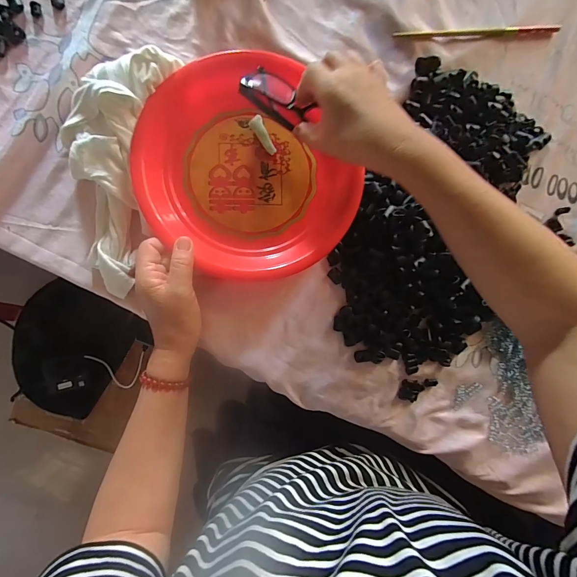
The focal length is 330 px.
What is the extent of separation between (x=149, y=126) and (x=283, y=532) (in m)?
0.420

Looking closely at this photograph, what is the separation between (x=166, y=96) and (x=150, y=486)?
1.387 ft

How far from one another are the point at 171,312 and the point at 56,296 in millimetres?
431

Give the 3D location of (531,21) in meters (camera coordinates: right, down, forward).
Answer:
(0.306, -0.337, 0.424)

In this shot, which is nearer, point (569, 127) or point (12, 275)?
point (569, 127)

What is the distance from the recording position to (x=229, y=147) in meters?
0.391

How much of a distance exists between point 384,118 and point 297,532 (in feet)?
1.154

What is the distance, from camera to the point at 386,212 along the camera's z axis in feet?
1.237

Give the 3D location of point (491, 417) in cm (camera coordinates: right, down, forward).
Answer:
(26.4, 16.8, 43.4)

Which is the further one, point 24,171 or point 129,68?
point 24,171

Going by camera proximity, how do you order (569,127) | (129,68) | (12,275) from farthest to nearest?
(12,275), (569,127), (129,68)

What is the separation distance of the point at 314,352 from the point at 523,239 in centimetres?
24.8

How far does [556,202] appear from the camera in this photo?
445 mm

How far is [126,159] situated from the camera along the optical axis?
1.188ft

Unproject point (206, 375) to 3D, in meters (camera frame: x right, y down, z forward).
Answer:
(-0.173, 0.182, 0.684)

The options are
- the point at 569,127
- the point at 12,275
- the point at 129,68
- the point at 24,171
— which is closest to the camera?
the point at 129,68

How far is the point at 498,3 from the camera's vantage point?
423 millimetres

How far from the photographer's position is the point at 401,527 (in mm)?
250

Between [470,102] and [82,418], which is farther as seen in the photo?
[82,418]

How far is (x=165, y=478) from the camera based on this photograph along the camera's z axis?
35.0 cm

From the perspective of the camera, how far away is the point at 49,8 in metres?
0.376

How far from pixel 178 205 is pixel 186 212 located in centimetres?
1.3

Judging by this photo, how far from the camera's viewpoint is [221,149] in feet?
1.278
